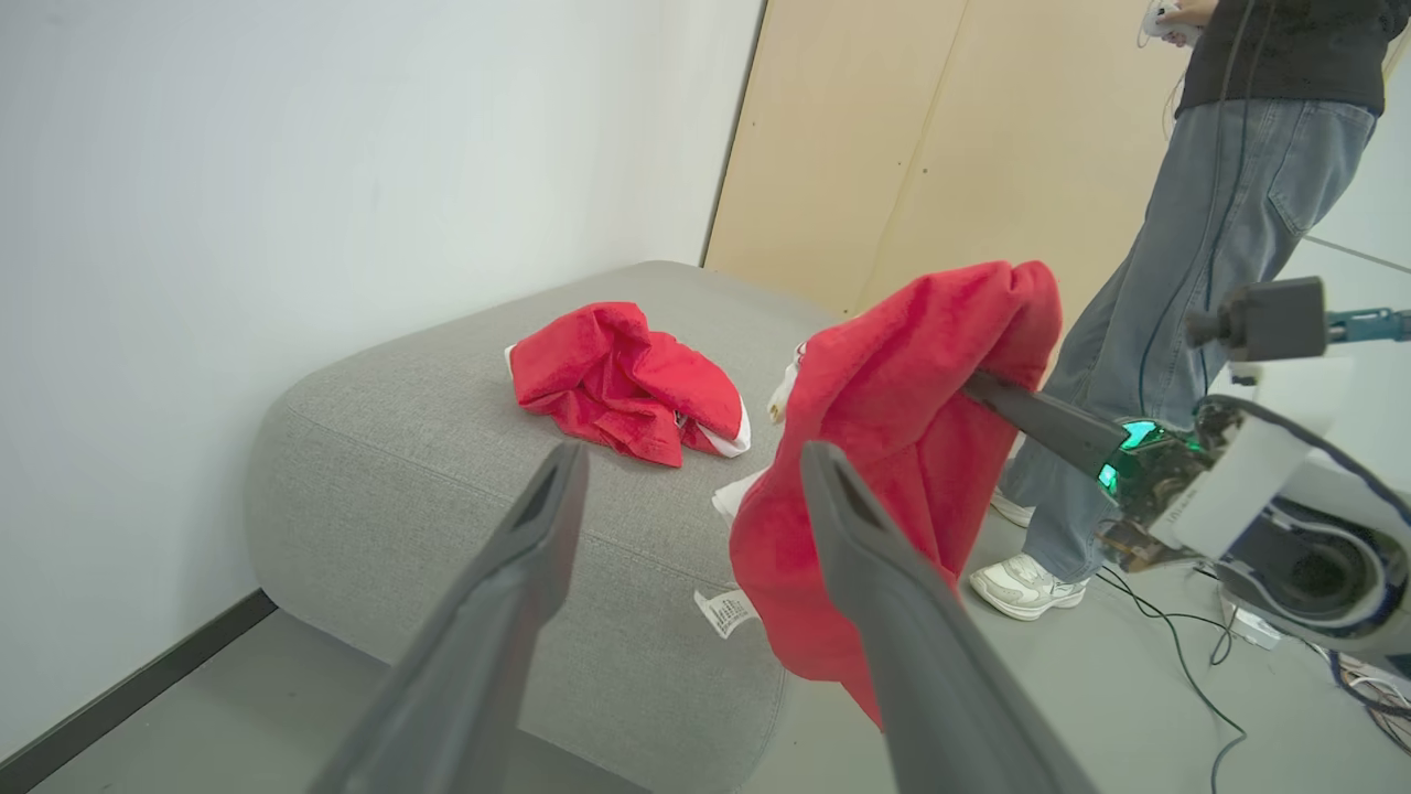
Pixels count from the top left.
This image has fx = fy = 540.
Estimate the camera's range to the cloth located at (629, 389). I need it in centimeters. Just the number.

47.3

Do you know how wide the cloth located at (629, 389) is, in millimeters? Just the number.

111

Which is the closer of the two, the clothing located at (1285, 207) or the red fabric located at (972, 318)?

red fabric

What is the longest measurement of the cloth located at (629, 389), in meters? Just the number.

0.210

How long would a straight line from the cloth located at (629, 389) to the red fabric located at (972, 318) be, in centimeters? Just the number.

32.4

